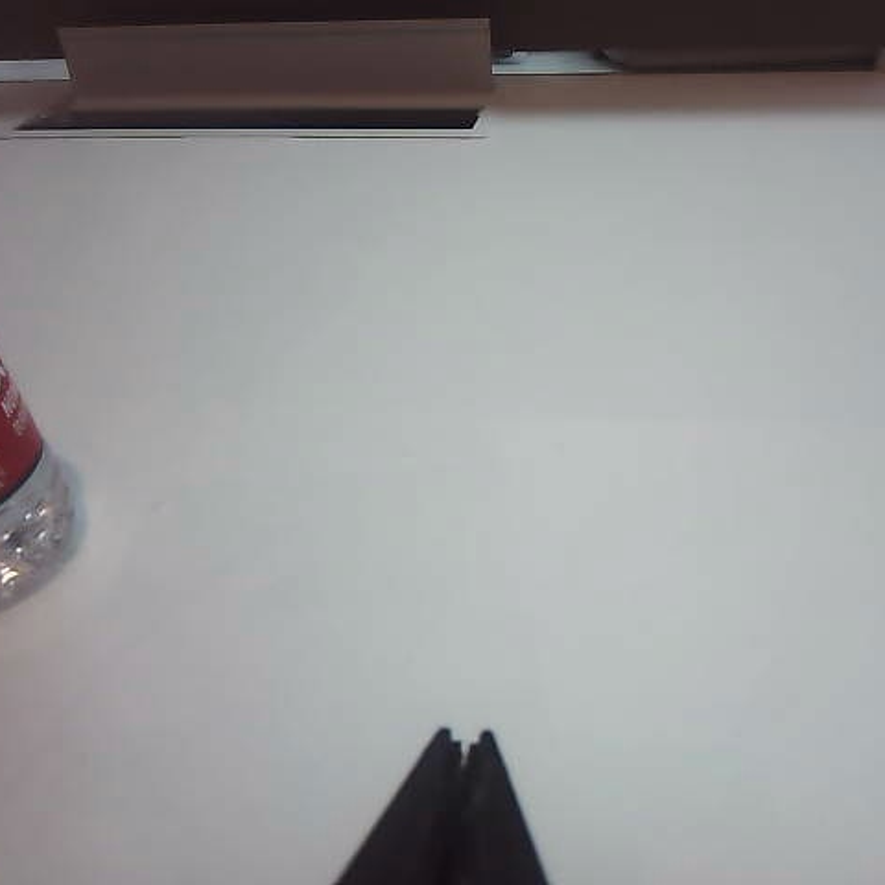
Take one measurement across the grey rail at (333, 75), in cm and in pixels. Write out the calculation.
Physical span ≈ 36.6 cm
Endpoints: (68, 77), (492, 75)
Span in the image = √((492 − 68)² + (77 − 75)²) = 424 px
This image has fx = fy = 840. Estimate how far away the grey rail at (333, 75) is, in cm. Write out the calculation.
Distance from the camera = focal length × physical span / span in the image = 840 × 36.6 / 424 = 72.5 cm
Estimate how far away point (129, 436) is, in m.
0.339
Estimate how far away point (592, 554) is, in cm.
27.6
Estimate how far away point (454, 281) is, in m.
0.433
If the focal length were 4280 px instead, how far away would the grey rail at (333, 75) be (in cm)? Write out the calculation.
Distance from the camera = focal length × physical span / span in the image = 4280 × 36.6 / 424 = 369.5 cm
